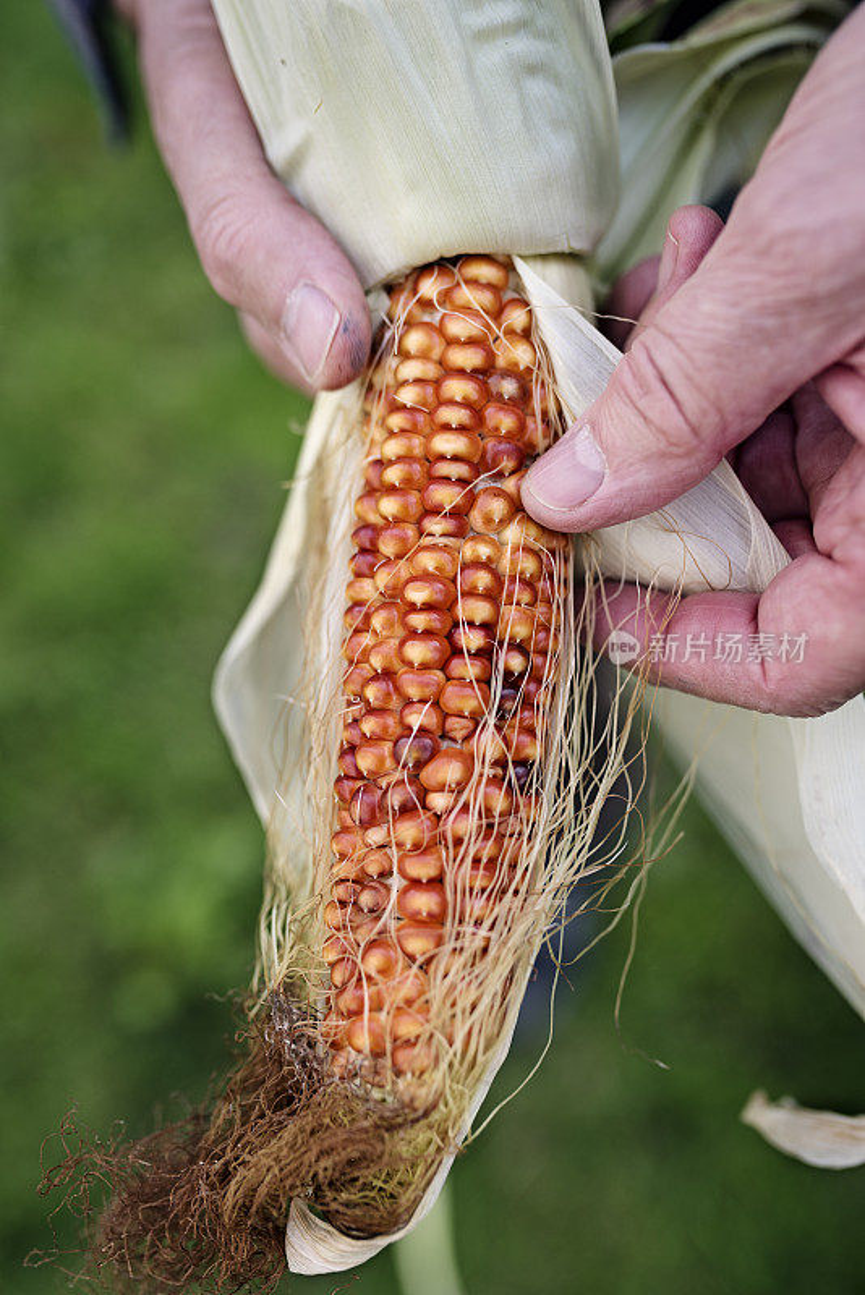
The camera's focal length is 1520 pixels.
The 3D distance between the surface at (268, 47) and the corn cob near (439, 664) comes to 113 millimetres.
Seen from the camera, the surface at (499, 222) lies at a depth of 261 millimetres.
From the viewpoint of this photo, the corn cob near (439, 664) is 255 millimetres away.
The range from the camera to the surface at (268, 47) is 266 millimetres.
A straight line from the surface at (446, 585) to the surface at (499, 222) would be 64 millimetres long.
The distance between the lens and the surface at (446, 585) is 256 millimetres.
